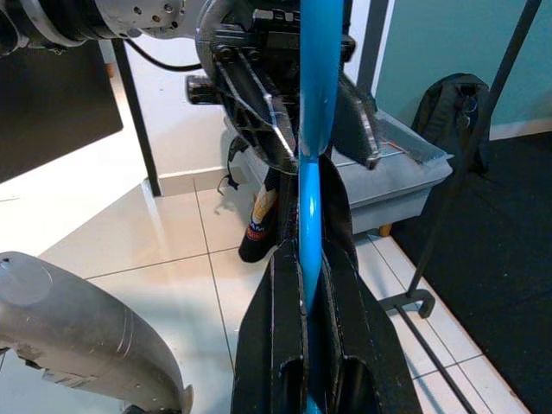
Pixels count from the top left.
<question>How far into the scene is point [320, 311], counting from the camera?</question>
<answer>7.9 cm.</answer>
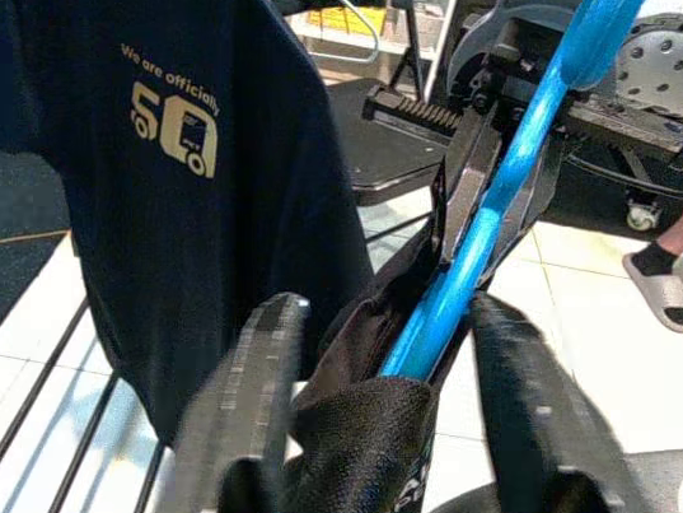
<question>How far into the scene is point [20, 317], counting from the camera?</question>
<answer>100.8 cm.</answer>
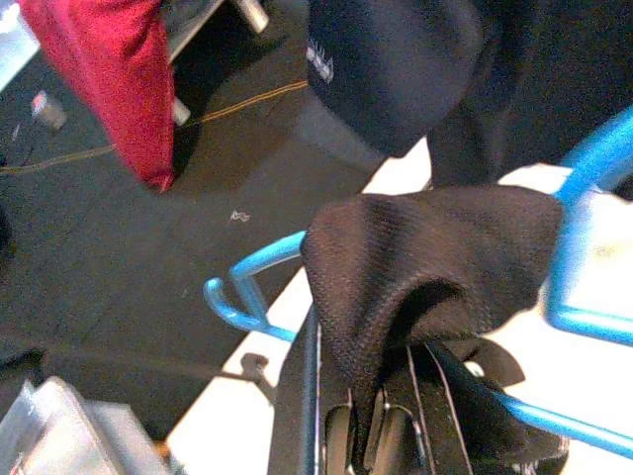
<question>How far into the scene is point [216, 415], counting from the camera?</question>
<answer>93.3 cm.</answer>
